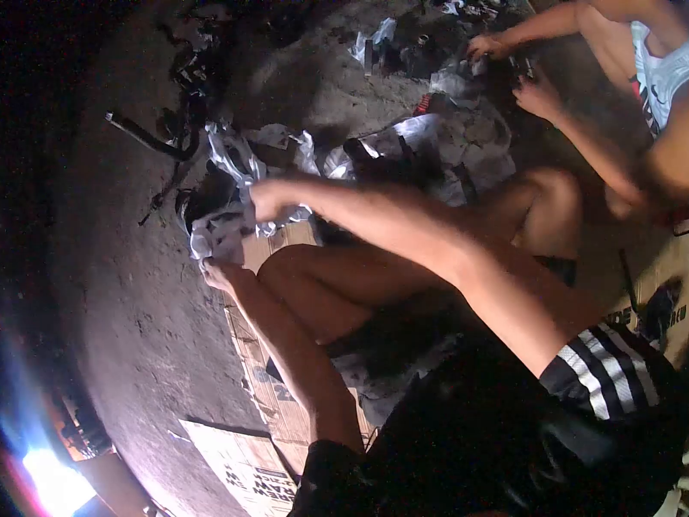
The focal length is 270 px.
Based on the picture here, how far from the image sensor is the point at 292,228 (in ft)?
2.174

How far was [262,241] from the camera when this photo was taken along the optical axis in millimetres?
684

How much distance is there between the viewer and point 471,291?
0.717 feet

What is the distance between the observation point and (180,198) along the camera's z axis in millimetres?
701

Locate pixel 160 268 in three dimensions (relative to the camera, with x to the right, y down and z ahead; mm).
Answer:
(-696, 35, 818)

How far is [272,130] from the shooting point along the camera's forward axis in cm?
67.0

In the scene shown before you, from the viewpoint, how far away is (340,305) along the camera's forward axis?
1.490 feet

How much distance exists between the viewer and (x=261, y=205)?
1.208 ft

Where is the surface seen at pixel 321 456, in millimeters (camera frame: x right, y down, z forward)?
(-39, 254, 271)

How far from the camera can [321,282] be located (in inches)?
17.99

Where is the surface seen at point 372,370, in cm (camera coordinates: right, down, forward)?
(4.7, 20.5, 45.5)

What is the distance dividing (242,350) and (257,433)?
1.157ft

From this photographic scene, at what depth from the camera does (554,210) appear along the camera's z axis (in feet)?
1.200
